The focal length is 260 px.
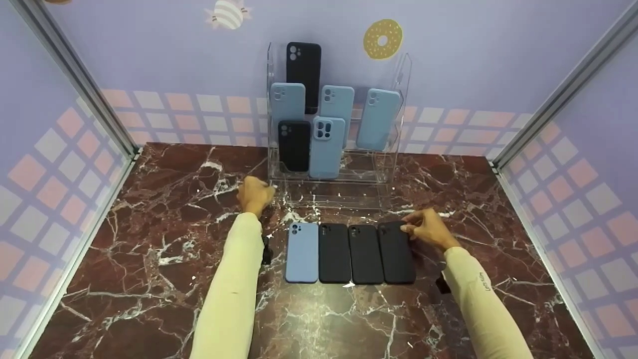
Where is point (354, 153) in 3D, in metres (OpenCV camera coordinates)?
(0.106, -0.100, 0.849)

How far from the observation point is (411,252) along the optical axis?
2.106 feet

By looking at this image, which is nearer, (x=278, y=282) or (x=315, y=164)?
(x=278, y=282)

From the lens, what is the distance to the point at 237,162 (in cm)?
79.1

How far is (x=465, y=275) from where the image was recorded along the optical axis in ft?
1.576

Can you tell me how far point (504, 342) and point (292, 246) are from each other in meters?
0.428

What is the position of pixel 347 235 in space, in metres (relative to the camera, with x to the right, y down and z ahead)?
(0.065, 0.129, 0.662)

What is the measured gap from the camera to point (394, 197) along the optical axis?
75.6 centimetres

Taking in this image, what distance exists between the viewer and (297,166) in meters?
0.661

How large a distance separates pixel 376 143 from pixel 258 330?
1.604 feet

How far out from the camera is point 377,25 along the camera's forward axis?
569mm

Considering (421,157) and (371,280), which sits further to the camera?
(421,157)

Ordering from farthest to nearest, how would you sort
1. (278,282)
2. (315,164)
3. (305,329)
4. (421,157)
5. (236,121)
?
(421,157) > (236,121) > (315,164) > (278,282) > (305,329)

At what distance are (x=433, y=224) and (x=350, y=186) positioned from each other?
26.3cm

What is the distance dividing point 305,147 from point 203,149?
0.372 meters

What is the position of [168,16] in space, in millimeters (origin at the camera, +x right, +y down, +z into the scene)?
(-318, -350, 543)

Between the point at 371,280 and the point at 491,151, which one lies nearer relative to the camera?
the point at 371,280

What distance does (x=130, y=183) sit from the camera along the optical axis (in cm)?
70.8

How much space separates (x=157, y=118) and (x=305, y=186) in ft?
1.512

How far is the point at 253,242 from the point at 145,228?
35.8 centimetres

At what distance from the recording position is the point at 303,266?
603 mm

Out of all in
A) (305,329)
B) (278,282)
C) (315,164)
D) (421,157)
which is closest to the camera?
(305,329)

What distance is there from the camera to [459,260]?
50.4 cm
